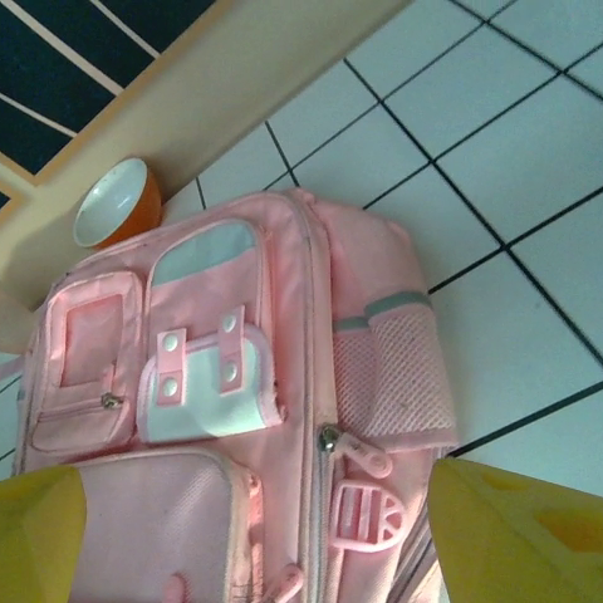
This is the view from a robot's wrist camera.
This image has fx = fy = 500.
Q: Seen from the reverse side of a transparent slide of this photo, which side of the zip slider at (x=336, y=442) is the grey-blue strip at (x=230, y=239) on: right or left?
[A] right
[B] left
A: [A]
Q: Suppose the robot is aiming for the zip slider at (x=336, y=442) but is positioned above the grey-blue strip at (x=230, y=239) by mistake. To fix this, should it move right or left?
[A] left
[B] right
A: [B]
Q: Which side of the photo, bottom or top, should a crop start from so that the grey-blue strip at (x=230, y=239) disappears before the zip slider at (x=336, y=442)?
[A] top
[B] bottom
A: [A]
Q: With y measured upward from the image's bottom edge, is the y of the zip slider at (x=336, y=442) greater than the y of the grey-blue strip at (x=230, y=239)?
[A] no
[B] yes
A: [A]
